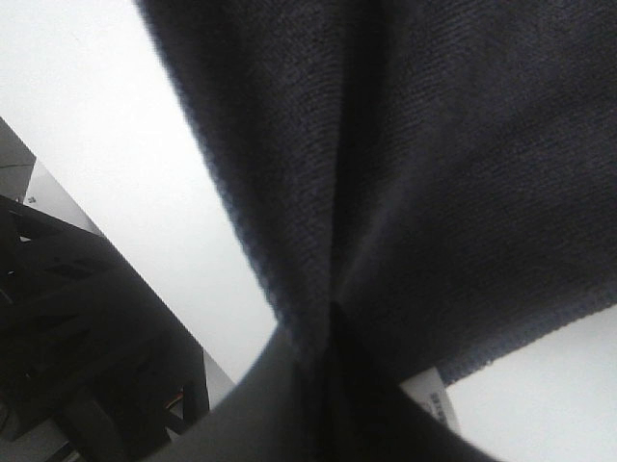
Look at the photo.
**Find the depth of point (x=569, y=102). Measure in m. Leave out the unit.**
0.137

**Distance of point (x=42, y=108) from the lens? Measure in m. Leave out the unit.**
0.241

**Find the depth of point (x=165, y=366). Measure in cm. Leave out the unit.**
48.9

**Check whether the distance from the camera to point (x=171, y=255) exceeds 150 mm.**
yes

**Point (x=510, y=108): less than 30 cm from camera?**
yes

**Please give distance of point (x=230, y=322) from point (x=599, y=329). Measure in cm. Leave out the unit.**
15.2

